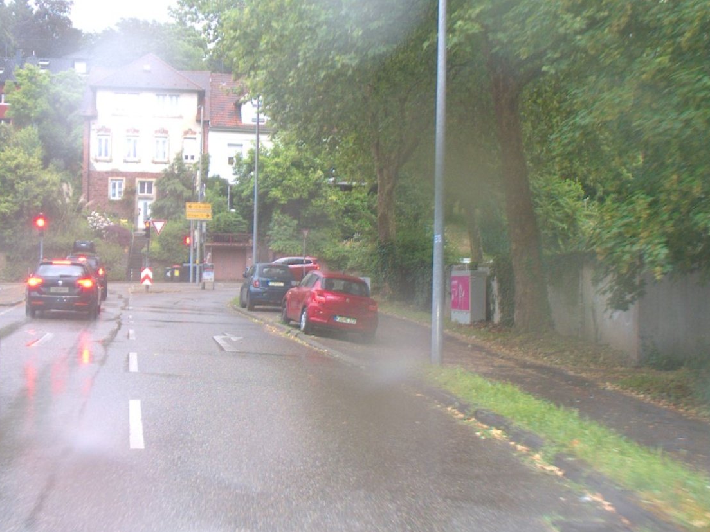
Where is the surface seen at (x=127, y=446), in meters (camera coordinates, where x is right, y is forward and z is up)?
(-1.88, 8.50, -1.42)

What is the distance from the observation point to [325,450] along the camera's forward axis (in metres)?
8.65

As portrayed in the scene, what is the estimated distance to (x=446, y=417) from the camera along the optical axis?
11335 millimetres

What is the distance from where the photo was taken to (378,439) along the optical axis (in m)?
9.44

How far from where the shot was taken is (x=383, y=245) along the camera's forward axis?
40094 mm

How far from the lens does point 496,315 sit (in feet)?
104

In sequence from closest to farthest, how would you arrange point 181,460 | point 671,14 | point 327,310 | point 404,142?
point 181,460 < point 671,14 < point 327,310 < point 404,142

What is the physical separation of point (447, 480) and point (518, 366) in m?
14.0

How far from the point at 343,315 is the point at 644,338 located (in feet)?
21.7

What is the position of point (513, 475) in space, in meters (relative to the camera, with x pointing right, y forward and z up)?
(1.22, 8.10, -1.54)

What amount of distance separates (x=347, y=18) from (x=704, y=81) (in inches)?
326

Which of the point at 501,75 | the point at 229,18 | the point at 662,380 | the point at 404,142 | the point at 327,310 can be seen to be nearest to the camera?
the point at 662,380

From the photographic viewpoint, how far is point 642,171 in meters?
17.7

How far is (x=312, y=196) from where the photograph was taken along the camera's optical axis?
7285 cm

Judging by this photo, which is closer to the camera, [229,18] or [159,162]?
[229,18]

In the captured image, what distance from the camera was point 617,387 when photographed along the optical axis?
18.8m

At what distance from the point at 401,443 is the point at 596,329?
1632 cm

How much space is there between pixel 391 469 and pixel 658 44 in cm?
1068

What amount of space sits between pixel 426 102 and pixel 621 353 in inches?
566

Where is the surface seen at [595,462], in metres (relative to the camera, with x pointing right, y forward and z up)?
(1.88, 8.24, -1.47)

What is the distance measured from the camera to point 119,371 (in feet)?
46.5

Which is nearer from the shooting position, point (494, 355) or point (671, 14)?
point (671, 14)

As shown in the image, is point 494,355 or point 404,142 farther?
point 404,142
